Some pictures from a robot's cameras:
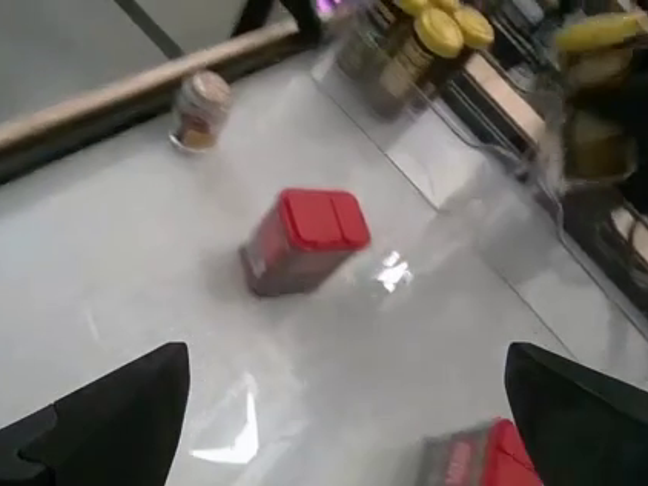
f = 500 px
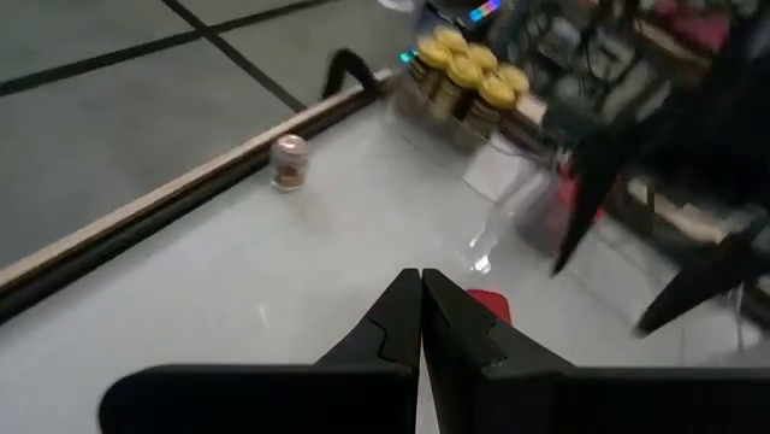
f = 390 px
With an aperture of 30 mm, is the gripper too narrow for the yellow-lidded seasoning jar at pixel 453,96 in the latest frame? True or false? True.
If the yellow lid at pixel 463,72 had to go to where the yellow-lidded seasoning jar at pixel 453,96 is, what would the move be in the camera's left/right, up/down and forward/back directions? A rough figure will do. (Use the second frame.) Left 11 mm, down 26 mm and forward 19 mm.
